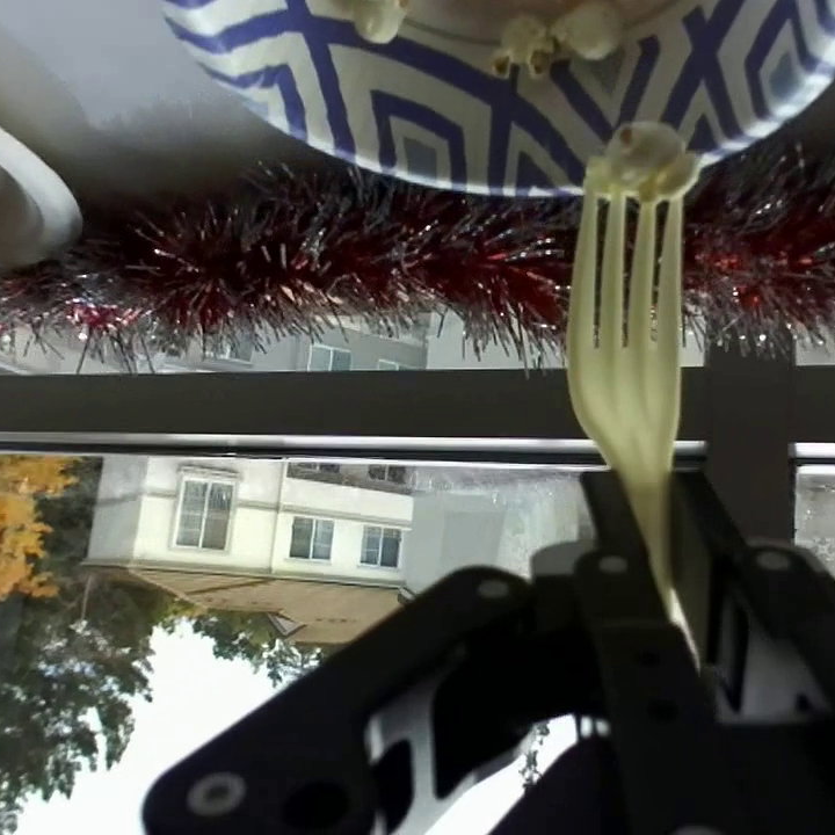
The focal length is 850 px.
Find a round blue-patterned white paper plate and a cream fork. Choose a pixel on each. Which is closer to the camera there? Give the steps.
Round blue-patterned white paper plate: at (400, 106), depth: about 23.3 cm
Cream fork: at (622, 349), depth: about 17.5 cm
Comparison: 17.5 < 23.3
Answer: cream fork
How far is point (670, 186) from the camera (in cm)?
17.5
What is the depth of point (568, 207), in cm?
29.5
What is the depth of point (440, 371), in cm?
53.4
